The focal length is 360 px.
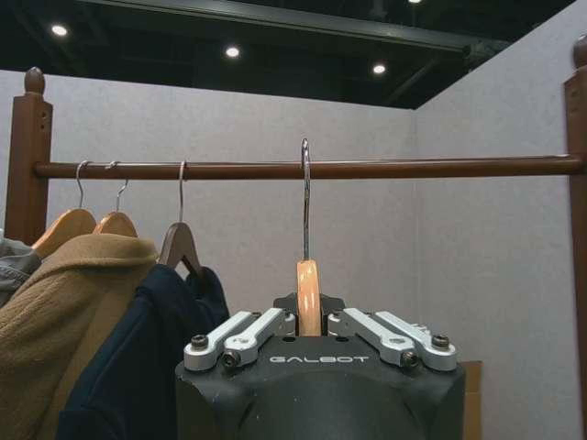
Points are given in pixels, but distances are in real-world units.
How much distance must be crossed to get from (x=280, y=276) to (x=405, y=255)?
81.2 centimetres

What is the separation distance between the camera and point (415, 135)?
230.6 cm

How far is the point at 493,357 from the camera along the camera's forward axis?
154.6cm

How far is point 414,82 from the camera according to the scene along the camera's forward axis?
14.713 feet

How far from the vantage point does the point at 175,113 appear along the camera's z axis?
206.1cm

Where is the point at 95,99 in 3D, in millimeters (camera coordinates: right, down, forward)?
(-1078, -689, 1984)

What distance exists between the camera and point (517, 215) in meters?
1.32

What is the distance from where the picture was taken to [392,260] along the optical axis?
226.4 centimetres

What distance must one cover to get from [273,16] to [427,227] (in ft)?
8.69

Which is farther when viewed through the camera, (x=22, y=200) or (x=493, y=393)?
(x=493, y=393)

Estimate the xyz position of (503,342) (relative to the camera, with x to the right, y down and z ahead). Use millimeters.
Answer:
(883, 492, 1478)

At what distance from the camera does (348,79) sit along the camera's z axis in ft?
15.21

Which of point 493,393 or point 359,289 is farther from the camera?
point 359,289

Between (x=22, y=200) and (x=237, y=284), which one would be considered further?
(x=237, y=284)

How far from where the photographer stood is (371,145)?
2281mm

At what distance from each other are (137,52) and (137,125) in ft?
6.71

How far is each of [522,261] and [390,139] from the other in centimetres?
121.0

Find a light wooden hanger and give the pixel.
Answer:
[307, 298]
